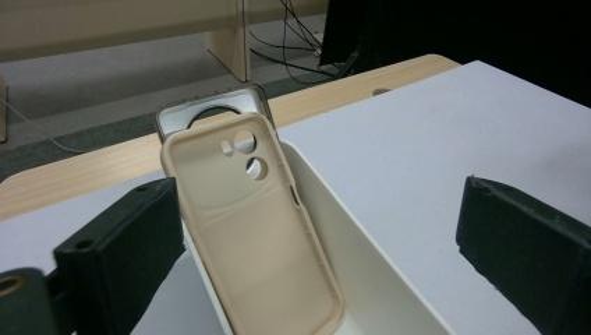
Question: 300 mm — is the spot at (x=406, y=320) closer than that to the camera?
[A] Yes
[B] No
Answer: A

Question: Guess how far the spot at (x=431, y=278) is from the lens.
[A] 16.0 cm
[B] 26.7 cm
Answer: B

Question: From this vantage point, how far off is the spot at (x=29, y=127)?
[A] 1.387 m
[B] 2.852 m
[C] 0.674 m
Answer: A

